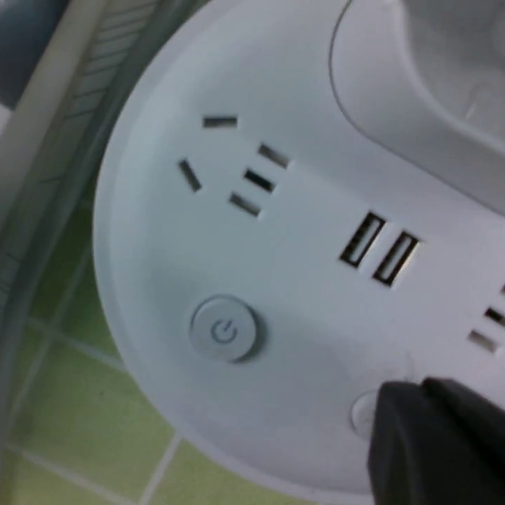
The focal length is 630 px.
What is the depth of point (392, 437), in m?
0.09
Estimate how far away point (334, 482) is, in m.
0.16
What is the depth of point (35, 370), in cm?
19.1
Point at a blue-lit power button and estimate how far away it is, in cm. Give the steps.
Position in the image: (221, 328)
Edges: (192, 319), (256, 337)
Size in the image = sqrt((256 - 192)^2 + (337 - 319)^2) = 66 px
Physical size: about 1.6 cm
Distance = focal length * physical size / size in the image = 630 * 1.6 / 66 = 15.3 cm
